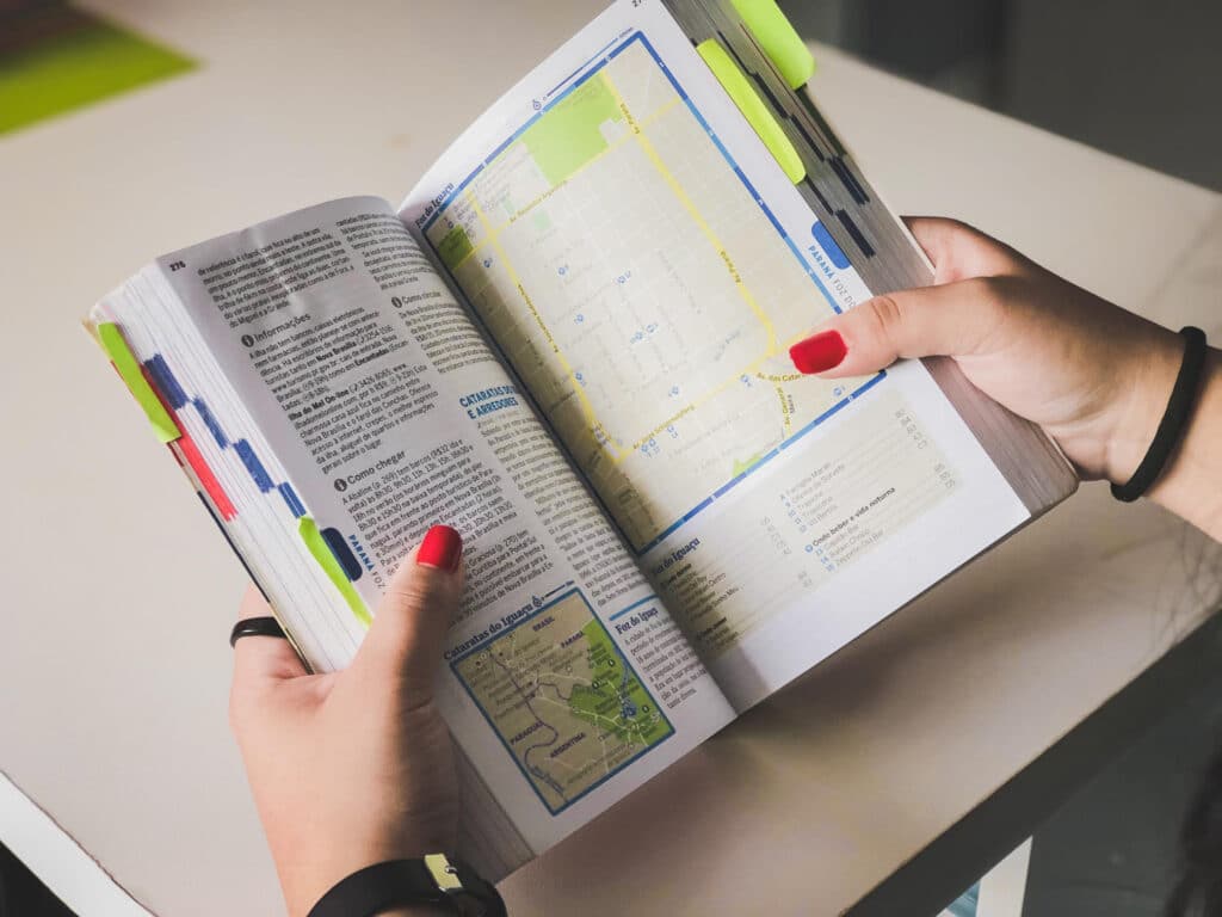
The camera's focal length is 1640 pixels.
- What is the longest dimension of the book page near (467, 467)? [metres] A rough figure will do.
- Maybe 0.20 m.
